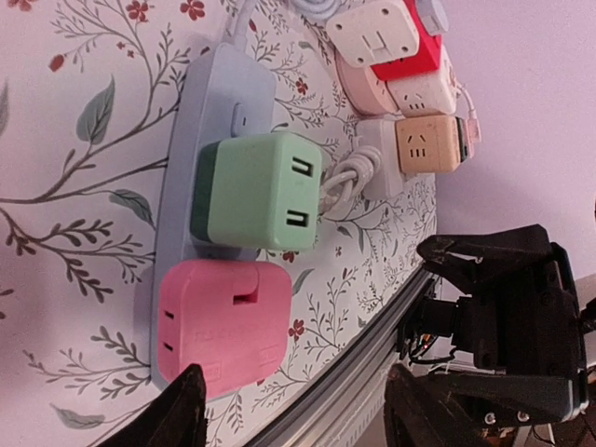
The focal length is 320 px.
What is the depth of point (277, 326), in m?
0.14
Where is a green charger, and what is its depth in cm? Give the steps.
Location: (255, 200)
Edges: (251, 247), (260, 135)
Span in the image = √((260 - 251)² + (247 - 135)²) = 112 px
Real span ≈ 3.8 cm
Distance = focal length × real span / span in the image = 320 × 3.8 / 112 = 10.9 cm
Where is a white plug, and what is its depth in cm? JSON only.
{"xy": [373, 33], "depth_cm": 20.6}
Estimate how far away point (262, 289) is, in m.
0.14
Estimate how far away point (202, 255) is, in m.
0.13
